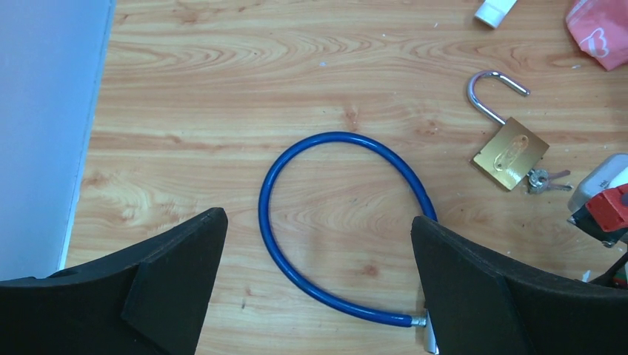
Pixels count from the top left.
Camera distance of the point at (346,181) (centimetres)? 35.5
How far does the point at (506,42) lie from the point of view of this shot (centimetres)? 37.5
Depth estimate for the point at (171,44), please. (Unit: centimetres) 41.1
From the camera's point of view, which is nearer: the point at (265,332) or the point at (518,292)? point at (518,292)
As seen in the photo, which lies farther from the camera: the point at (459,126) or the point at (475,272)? point at (459,126)
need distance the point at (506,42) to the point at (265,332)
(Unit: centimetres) 42.7
